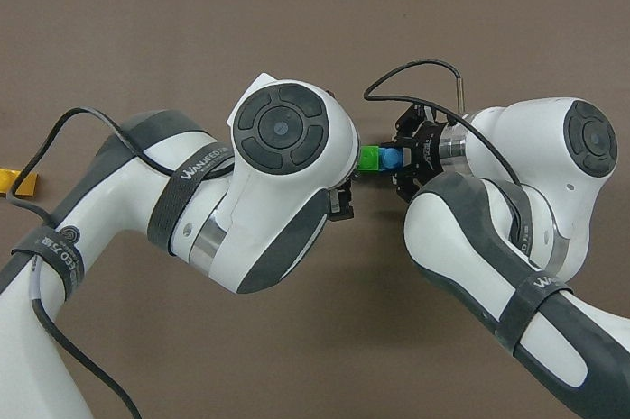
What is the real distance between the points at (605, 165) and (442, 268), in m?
0.17
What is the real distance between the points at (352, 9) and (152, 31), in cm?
28.5
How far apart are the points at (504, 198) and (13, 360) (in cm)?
36.8
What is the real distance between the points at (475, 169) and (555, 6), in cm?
37.3
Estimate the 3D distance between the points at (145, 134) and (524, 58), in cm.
55.8
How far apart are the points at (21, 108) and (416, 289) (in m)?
0.61
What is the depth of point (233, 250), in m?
0.47
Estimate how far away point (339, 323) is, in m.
0.83
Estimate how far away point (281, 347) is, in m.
0.83
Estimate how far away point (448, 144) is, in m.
0.65
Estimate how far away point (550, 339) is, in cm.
42.8
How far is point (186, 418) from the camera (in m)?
0.82
